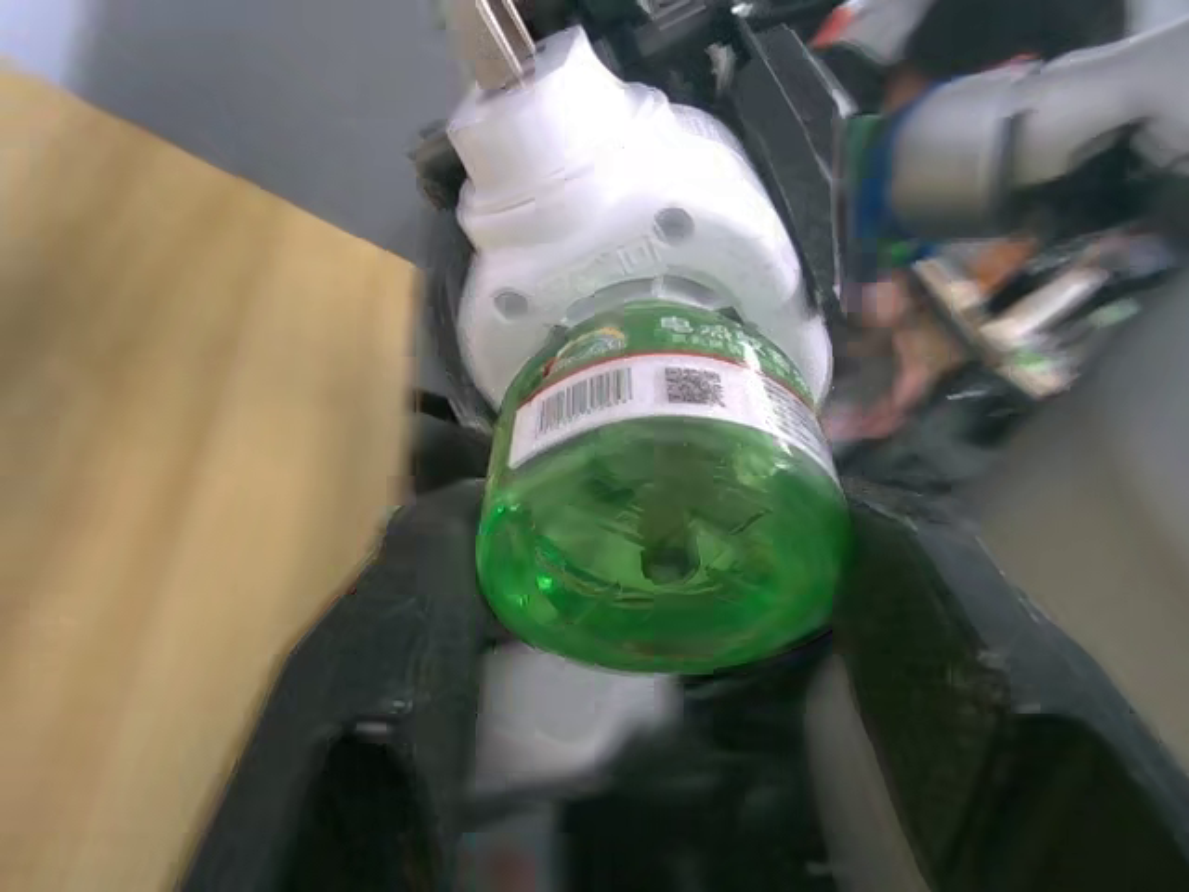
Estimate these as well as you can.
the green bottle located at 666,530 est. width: 4 centimeters
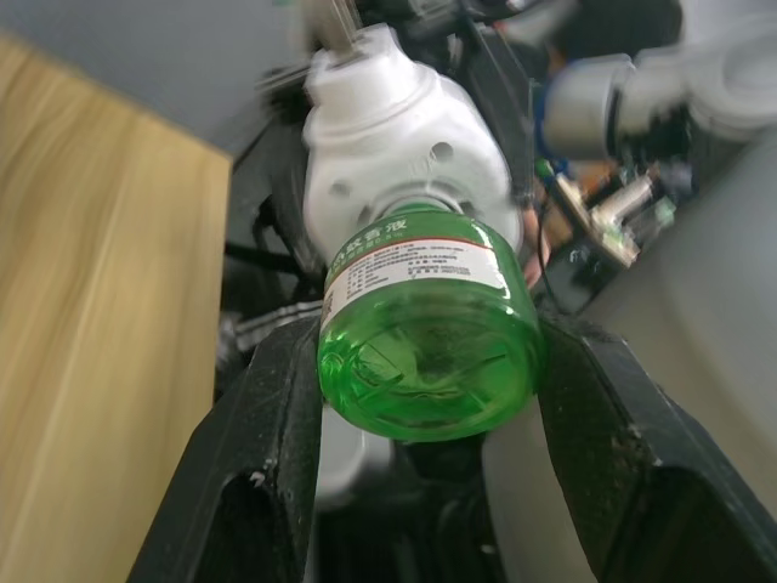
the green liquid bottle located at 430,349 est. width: 4 centimeters
